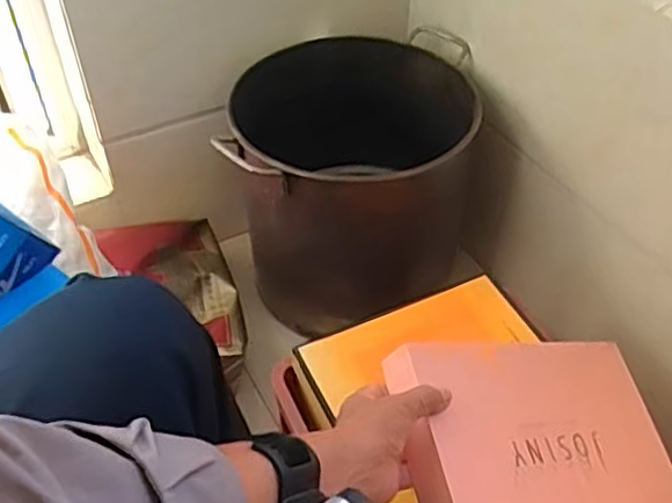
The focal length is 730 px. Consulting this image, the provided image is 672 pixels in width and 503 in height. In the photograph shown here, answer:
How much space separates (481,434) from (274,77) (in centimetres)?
61.7

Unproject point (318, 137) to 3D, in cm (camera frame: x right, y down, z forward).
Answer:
(-2.6, -17.1, 109.0)

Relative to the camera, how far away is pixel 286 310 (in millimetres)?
1028

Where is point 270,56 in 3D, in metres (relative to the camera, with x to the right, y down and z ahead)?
(-0.092, -0.275, 1.027)

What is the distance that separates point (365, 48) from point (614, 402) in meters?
0.61

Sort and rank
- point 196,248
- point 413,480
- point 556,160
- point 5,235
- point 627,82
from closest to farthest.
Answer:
point 413,480, point 5,235, point 627,82, point 556,160, point 196,248

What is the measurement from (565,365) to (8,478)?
0.53 m

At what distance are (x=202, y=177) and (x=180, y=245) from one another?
11.6 centimetres

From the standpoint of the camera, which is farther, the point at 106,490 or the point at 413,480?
the point at 413,480

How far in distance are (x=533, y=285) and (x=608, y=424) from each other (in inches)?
17.03

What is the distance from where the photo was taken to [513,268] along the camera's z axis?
1099mm

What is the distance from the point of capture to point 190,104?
1022 millimetres

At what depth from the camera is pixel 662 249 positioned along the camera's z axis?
825mm

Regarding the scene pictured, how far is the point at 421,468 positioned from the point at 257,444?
17.9 centimetres

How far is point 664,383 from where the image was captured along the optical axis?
0.87m

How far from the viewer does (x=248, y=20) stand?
975 millimetres

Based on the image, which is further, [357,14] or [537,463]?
[357,14]

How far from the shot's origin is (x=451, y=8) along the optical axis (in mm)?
1035

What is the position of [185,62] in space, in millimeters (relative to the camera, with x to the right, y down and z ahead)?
(-200, -253, 978)

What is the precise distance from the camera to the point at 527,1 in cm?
93.9

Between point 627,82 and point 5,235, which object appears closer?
point 5,235

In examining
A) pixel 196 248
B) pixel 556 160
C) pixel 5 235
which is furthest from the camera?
pixel 196 248

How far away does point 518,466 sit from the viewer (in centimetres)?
60.6
